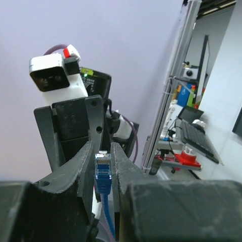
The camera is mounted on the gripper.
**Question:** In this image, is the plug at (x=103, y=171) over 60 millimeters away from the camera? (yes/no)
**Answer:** yes

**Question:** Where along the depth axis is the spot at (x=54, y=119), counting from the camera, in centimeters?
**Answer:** Roughly 24.9 centimeters.

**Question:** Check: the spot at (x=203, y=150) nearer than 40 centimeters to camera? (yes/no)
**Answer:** no

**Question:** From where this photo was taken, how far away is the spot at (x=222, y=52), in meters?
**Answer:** 3.591 meters or so.

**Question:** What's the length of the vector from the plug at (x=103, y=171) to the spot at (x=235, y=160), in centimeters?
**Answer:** Looks like 327.2 centimeters.

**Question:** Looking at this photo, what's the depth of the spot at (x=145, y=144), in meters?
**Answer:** That's 0.878 meters.

